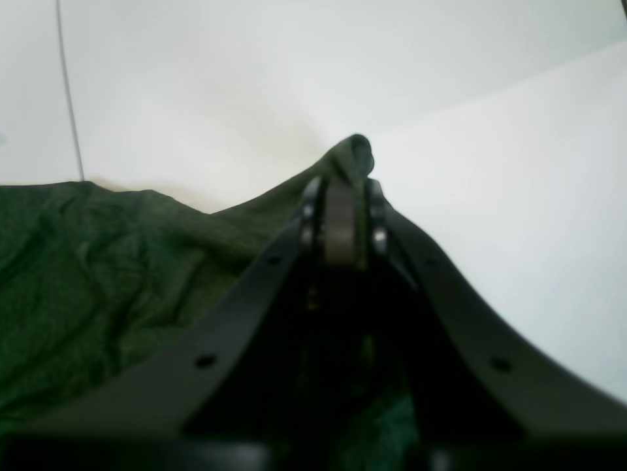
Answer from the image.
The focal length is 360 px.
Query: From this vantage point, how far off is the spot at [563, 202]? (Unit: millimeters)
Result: Approximately 202 millimeters
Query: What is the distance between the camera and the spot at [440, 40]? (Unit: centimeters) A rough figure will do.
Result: Approximately 20 centimeters
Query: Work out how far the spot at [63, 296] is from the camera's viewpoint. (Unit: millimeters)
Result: Approximately 161 millimeters
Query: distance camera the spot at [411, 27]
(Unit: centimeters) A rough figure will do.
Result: Approximately 20 centimeters
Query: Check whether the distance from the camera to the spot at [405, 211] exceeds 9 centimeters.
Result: Yes
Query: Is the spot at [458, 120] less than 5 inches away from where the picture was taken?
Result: No
